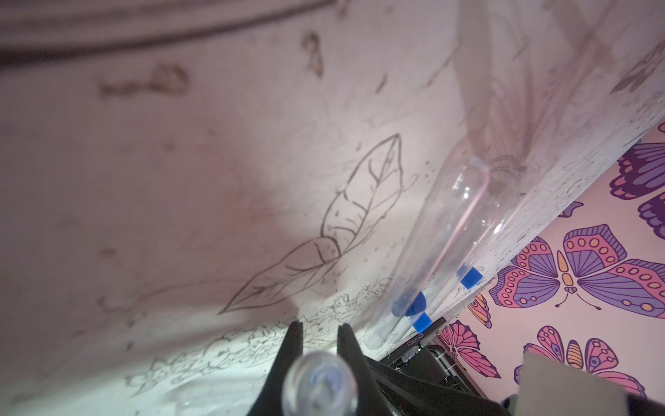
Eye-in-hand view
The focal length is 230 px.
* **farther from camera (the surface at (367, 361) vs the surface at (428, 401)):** The surface at (428, 401).
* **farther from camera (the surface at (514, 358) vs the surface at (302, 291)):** The surface at (514, 358).
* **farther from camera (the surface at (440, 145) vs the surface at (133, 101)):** The surface at (440, 145).
